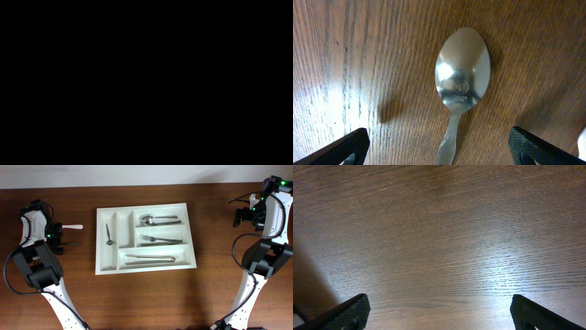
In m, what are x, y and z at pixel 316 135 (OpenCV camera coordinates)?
(-0.095, 0.040, 0.113)

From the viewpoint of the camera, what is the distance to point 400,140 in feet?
0.36

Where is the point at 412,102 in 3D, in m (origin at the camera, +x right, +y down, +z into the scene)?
(-0.017, 0.013, 0.097)

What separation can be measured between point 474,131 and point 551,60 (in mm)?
63

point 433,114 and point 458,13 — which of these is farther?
point 433,114

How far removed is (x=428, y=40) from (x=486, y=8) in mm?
33

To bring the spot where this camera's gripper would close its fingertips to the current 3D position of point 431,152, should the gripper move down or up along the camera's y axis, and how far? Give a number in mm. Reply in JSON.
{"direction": "down", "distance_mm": 19}

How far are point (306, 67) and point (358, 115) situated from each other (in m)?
0.04

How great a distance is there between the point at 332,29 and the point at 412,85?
54 millimetres

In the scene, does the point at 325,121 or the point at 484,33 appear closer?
the point at 484,33

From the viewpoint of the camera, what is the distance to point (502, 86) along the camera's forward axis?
0.09 metres

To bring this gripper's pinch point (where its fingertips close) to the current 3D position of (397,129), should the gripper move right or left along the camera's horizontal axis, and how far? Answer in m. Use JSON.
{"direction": "left", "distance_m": 0.030}

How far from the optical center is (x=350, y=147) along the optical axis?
7.6 centimetres

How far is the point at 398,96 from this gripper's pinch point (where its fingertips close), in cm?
3.6

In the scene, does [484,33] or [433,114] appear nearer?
[484,33]

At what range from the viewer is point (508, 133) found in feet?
0.34

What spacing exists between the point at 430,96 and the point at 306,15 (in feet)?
0.27

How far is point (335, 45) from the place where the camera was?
85mm

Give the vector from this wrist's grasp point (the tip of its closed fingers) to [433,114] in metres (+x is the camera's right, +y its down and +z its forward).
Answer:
(-0.003, -0.013, 0.004)

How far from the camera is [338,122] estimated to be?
107mm

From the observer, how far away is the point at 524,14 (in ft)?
0.24

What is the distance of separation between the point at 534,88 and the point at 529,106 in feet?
0.04

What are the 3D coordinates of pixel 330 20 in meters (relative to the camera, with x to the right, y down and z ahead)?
(-0.059, -0.034, 0.080)

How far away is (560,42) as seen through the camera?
3.04 inches

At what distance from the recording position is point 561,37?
0.08 meters
